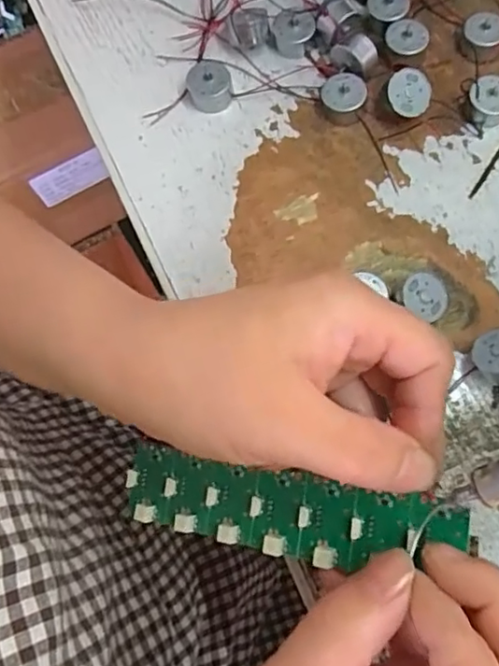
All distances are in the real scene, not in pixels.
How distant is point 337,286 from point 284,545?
0.324ft

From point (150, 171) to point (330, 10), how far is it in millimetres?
129

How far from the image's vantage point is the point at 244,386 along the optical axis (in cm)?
17.4

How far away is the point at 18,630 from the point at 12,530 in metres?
0.034

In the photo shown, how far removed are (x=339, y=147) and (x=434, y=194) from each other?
0.056 m

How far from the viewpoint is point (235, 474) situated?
8.97 inches

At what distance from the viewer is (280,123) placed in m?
0.306

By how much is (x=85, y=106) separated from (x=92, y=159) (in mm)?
300

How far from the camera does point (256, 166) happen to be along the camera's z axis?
0.301 meters

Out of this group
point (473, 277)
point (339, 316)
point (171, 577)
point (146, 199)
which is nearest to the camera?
point (339, 316)

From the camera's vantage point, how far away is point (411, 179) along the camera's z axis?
28.9cm

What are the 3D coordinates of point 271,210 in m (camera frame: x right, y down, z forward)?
(0.012, -0.064, 0.293)

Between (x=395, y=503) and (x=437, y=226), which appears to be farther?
(x=437, y=226)

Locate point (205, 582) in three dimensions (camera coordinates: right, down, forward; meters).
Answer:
(-0.027, 0.161, 0.387)

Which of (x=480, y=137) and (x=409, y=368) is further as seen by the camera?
(x=480, y=137)

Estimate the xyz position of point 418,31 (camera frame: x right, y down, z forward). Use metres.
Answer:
(0.092, -0.164, 0.297)

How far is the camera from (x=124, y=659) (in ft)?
0.915

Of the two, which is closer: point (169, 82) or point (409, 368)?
point (409, 368)

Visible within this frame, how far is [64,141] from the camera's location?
1.873 feet

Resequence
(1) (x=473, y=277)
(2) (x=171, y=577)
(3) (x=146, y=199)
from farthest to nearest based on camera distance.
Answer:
(2) (x=171, y=577), (3) (x=146, y=199), (1) (x=473, y=277)

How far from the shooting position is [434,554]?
7.00 inches

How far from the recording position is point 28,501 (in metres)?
0.245

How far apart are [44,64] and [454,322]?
40.8 cm
